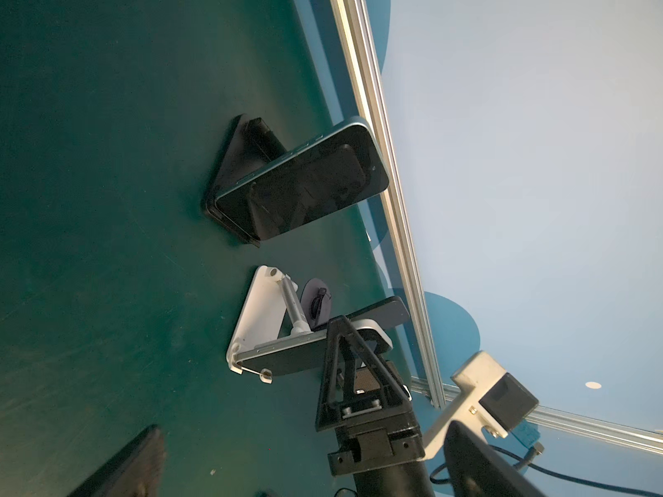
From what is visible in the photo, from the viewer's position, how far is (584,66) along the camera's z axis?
1.145 ft

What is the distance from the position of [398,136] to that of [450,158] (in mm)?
84

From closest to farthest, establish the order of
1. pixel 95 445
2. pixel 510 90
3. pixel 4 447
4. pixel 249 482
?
pixel 4 447 < pixel 95 445 < pixel 249 482 < pixel 510 90

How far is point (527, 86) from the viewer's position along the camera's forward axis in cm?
37.5

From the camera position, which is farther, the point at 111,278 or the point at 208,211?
the point at 208,211

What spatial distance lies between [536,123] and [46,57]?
0.491 meters

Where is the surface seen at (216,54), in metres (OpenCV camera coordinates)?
(-0.114, -0.176, 0.278)

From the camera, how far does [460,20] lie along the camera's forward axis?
359 mm

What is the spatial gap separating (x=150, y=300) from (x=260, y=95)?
0.241 m

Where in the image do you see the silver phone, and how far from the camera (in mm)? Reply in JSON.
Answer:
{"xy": [291, 357], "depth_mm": 251}

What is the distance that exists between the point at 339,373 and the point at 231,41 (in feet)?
1.051

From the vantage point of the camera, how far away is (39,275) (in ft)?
0.509

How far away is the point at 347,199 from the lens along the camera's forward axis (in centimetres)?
24.9

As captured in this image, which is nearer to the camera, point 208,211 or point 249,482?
point 208,211

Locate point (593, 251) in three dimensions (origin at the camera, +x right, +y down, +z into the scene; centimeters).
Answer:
(39.3, 0.6, 46.5)

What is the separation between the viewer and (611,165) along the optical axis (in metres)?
0.394

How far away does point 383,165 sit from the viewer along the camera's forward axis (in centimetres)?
22.6

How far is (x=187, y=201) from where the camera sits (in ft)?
0.799
